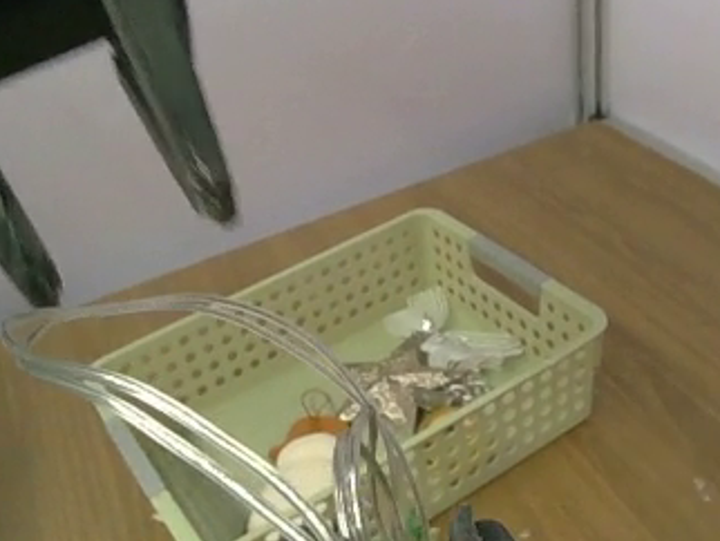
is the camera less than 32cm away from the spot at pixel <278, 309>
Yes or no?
No
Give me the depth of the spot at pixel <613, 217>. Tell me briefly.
Looks like 79.5cm.
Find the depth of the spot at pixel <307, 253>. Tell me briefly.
The spot at pixel <307, 253> sits about 82.9cm away.
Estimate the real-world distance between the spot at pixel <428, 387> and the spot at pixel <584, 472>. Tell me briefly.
About 12.5cm apart.
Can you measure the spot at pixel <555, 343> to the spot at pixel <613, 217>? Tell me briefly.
I'd say 23.8cm.
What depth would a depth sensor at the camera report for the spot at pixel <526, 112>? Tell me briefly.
98.3cm from the camera.
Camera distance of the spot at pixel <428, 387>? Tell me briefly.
Maybe 62.4cm.
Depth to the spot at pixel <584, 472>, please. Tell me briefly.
Somewhere near 56.0cm.
